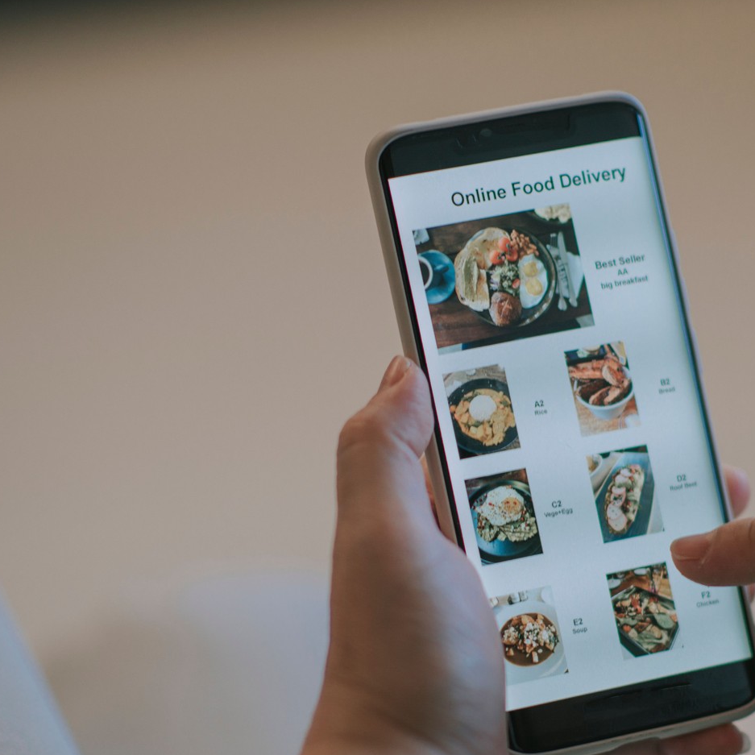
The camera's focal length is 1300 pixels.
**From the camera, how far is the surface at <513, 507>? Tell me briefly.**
In this image, the depth of the surface at <513, 507> is roughly 30.3 cm.

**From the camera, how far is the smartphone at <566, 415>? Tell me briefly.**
In this image, the depth of the smartphone at <566, 415> is roughly 30.6 cm.

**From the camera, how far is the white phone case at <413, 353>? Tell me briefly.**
In this image, the depth of the white phone case at <413, 353> is roughly 29.9 cm.

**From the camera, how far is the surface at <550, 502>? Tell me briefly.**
In this image, the depth of the surface at <550, 502> is roughly 30.5 cm.

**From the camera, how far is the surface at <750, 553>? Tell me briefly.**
In this image, the depth of the surface at <750, 553> is roughly 27.2 cm.

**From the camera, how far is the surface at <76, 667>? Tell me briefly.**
In this image, the depth of the surface at <76, 667> is roughly 39.1 cm.

